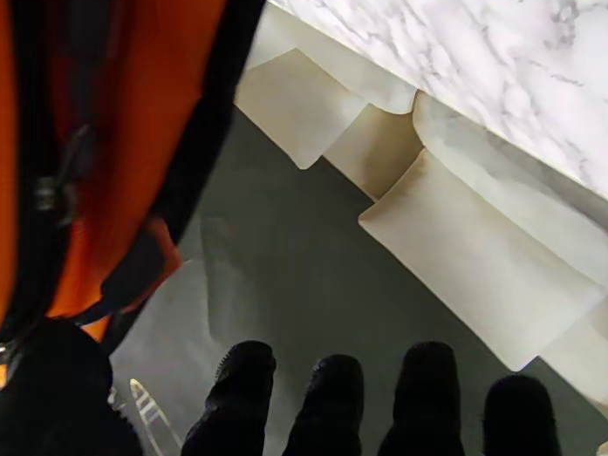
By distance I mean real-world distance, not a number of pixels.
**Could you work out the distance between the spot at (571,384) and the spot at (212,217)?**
The distance is about 22.0 inches.

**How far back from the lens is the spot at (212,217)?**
Maybe 30.8 inches.

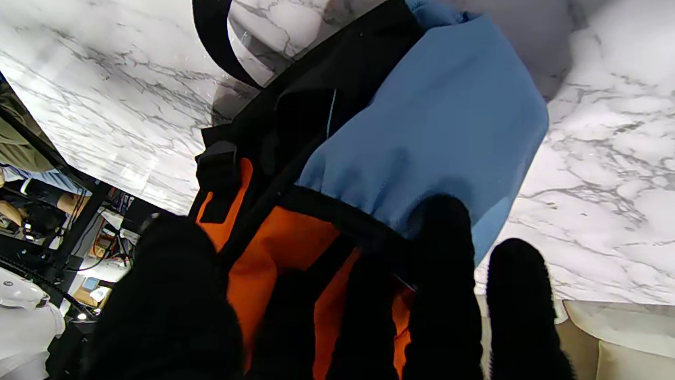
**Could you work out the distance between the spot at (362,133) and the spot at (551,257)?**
The distance is about 12.4 inches.

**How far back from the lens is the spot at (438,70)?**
Maybe 5.6 inches.

